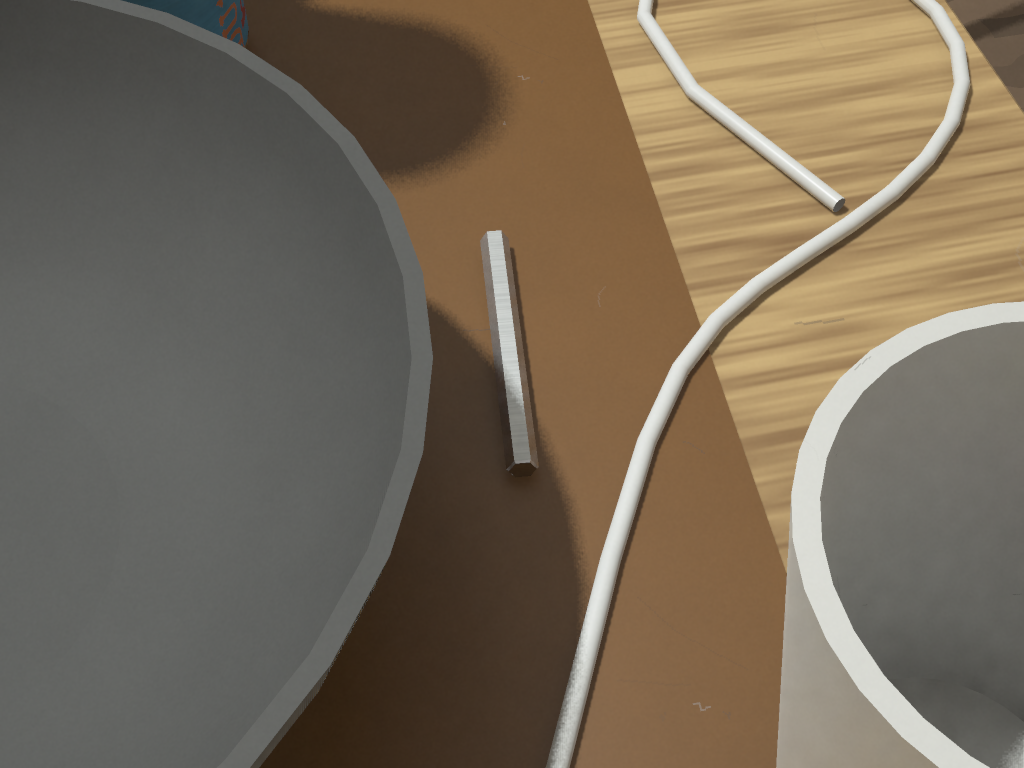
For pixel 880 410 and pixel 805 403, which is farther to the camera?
pixel 805 403

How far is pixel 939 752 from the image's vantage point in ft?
0.403

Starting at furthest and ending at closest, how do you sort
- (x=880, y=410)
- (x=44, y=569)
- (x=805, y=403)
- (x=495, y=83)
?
1. (x=495, y=83)
2. (x=805, y=403)
3. (x=44, y=569)
4. (x=880, y=410)

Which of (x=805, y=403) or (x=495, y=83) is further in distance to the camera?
(x=495, y=83)

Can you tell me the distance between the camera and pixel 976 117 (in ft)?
0.962

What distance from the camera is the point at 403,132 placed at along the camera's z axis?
0.954 ft

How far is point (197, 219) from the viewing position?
243 mm

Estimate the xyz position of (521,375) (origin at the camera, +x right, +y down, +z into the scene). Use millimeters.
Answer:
(2, -2, 244)

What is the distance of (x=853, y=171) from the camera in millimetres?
283

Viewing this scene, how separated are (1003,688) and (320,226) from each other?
0.131 metres

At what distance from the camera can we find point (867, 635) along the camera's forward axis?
19.5cm

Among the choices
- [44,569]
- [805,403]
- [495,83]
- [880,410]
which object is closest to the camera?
[880,410]

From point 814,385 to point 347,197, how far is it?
0.094 metres

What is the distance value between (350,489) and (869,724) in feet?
0.306

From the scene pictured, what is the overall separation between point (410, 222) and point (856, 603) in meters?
0.129

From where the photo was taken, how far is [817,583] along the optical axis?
13.4 centimetres

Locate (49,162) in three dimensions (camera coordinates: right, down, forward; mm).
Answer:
(-87, -42, 251)

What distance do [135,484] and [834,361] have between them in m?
0.130

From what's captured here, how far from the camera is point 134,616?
214 millimetres

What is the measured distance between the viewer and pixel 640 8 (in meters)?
0.313

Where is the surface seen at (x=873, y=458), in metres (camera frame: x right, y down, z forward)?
(0.044, 0.009, 0.162)

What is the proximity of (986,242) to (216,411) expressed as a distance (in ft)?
0.512
